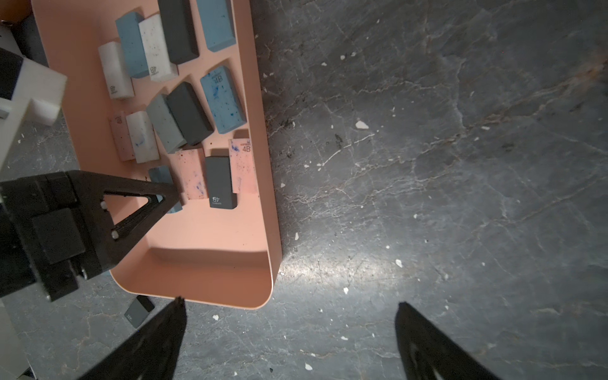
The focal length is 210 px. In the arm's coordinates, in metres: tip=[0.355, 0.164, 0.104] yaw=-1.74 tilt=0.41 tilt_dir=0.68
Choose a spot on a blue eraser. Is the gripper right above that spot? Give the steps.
Blue eraser: at (218, 85)
Where the gripper would land: (329, 231)
Gap right in the image ≈ -0.092 m
Gap up in the image ≈ 0.113 m
Image right, in the arm's axes = (cos(yaw), sin(yaw)) = (cos(-1.74), sin(-1.74)) = (-0.168, -0.986)
Image up, in the arm's axes = (-sin(yaw), cos(yaw)) = (0.986, -0.168)
Move = gap right × image right + gap up × image up = -0.092 × (-0.168, -0.986) + 0.113 × (0.986, -0.168) = (0.127, 0.072) m
Goal = tip + move = (0.355, 0.164) + (0.127, 0.072) = (0.482, 0.236) m
Distance to move = √(0.127² + 0.072²) = 0.146 m
Lined up (within 0.02 m)? 0.146 ≥ 0.02, so no
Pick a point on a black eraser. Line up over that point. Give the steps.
Black eraser: at (186, 110)
Where the gripper would land: (329, 231)
Gap right in the image ≈ -0.126 m
Gap up in the image ≈ 0.096 m
Image right, in the arm's axes = (cos(yaw), sin(yaw)) = (cos(-1.74), sin(-1.74)) = (-0.168, -0.986)
Image up, in the arm's axes = (-sin(yaw), cos(yaw)) = (0.986, -0.168)
Move = gap right × image right + gap up × image up = -0.126 × (-0.168, -0.986) + 0.096 × (0.986, -0.168) = (0.116, 0.108) m
Goal = tip + move = (0.355, 0.164) + (0.116, 0.108) = (0.471, 0.272) m
Distance to move = √(0.116² + 0.108²) = 0.158 m
Lined up to begin with (within 0.02 m)? 0.158 ≥ 0.02, so no
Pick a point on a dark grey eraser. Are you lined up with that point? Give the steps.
Dark grey eraser: at (176, 13)
Where the gripper would land: (329, 231)
Gap right in the image ≈ -0.129 m
Gap up in the image ≈ 0.166 m
Image right, in the arm's axes = (cos(yaw), sin(yaw)) = (cos(-1.74), sin(-1.74)) = (-0.168, -0.986)
Image up, in the arm's axes = (-sin(yaw), cos(yaw)) = (0.986, -0.168)
Move = gap right × image right + gap up × image up = -0.129 × (-0.168, -0.986) + 0.166 × (0.986, -0.168) = (0.185, 0.099) m
Goal = tip + move = (0.355, 0.164) + (0.185, 0.099) = (0.540, 0.263) m
Distance to move = √(0.185² + 0.099²) = 0.210 m
Lined up (within 0.02 m)? 0.210 ≥ 0.02, so no
